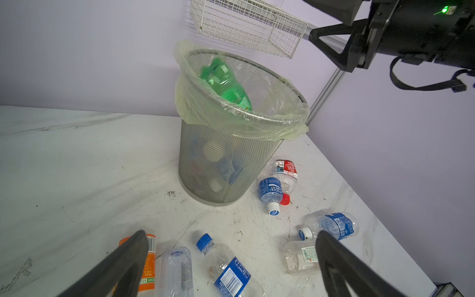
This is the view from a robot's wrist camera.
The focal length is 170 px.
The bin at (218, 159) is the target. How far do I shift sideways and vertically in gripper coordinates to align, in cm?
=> left 2.9 cm, down 7.7 cm
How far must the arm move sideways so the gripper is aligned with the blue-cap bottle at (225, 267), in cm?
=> left 1.4 cm
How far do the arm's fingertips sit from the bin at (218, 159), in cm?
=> 22.8 cm
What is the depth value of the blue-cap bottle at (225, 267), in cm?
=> 30.1 cm
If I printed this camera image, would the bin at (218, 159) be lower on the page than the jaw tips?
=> no
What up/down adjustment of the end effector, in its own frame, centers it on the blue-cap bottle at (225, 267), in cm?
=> down 23.1 cm
